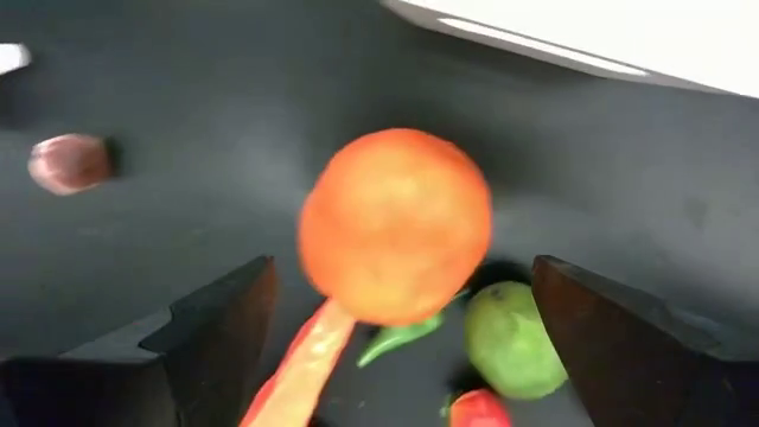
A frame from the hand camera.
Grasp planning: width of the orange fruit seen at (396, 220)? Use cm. roughly 6.4 centimeters
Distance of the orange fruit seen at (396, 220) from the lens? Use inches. Approximately 5.0 inches.
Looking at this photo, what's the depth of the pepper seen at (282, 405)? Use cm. Depth: 20.3 centimeters.
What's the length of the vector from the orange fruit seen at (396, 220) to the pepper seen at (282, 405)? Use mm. Somewhere around 137 millimeters.
